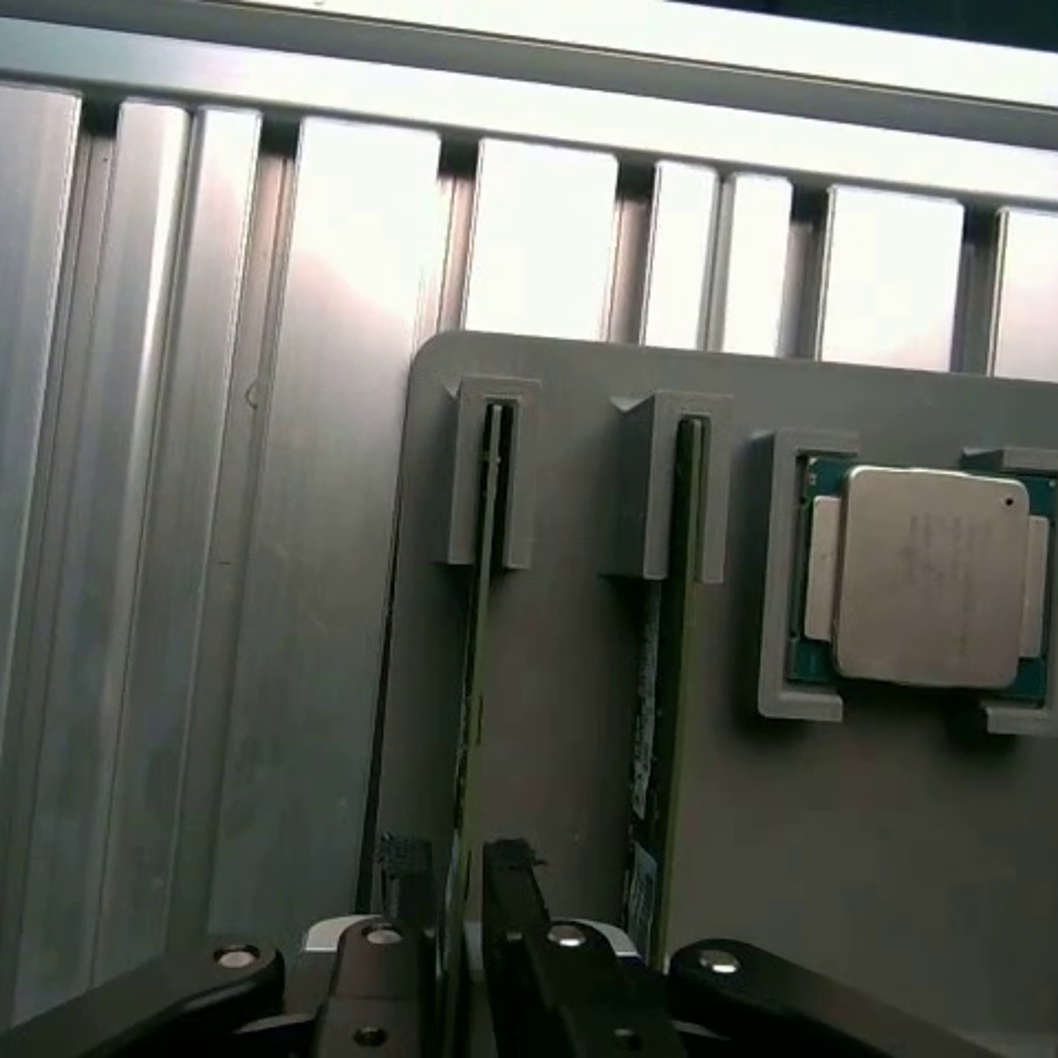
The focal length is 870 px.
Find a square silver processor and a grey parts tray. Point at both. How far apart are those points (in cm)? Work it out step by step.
Square silver processor: at (929, 607), depth ≈ 17.0 cm
Grey parts tray: at (889, 836), depth ≈ 18.2 cm
Difference in the image plane ≈ 5.0 cm
Depth difference = 18.2 - 17.0 = 1.2 cm
Distance = sqrt(difference in the image plane^2 + depth difference^2) = sqrt(5.0^2 + 1.2^2) = 5.1 cm
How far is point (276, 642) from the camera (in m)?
0.185
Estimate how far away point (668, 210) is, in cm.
19.2
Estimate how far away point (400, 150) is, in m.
0.190
